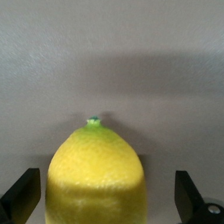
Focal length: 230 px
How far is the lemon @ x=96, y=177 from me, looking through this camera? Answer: It's roughly 4.8 in from the lens.
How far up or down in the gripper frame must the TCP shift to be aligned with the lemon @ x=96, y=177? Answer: 0.9 in up in the wrist view.
